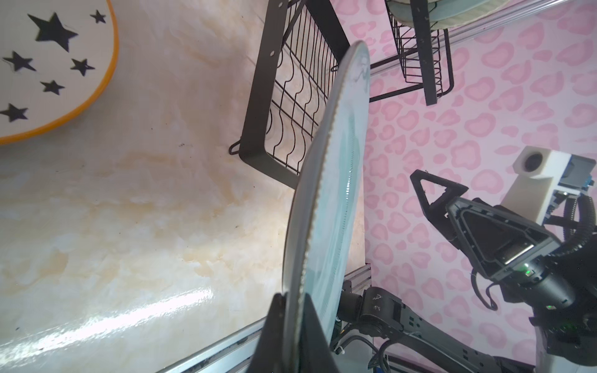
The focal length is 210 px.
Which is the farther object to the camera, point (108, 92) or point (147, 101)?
point (147, 101)

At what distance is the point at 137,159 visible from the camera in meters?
0.217

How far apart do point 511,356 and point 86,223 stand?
0.951 metres

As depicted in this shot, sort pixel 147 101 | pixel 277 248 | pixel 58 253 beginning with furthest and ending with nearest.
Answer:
pixel 277 248
pixel 147 101
pixel 58 253

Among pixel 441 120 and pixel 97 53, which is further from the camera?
pixel 441 120

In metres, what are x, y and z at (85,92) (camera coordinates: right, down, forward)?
(-0.171, -0.073, 0.174)

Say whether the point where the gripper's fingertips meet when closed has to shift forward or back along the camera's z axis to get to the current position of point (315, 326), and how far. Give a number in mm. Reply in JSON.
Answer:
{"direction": "back", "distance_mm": 22}

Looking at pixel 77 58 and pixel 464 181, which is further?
pixel 464 181

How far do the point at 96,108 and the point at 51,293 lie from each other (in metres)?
0.151

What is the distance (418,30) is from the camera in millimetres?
284

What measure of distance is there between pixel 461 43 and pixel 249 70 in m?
0.784

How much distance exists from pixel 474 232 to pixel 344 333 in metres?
0.450

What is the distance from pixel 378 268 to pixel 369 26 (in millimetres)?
789

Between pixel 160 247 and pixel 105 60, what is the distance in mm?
175

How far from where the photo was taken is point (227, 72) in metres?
0.316

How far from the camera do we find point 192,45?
0.900 feet

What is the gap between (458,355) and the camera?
39.8 cm

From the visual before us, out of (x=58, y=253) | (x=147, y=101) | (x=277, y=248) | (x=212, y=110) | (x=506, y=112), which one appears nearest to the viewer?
(x=58, y=253)

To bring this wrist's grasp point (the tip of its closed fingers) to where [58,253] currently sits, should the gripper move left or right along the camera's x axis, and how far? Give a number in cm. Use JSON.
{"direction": "left", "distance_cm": 18.8}

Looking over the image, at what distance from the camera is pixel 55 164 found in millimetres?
172

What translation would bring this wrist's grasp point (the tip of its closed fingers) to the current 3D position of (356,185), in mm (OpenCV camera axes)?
(69, -52, 120)

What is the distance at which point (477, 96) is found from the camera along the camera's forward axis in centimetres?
66.4

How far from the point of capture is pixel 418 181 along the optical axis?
29.9cm

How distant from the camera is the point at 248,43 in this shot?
35.5 centimetres

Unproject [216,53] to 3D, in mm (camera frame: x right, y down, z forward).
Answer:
(-107, -180, 303)

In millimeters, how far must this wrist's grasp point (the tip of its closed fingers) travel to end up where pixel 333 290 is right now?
109

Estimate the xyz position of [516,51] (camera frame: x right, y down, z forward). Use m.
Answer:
(0.674, -0.375, 0.620)
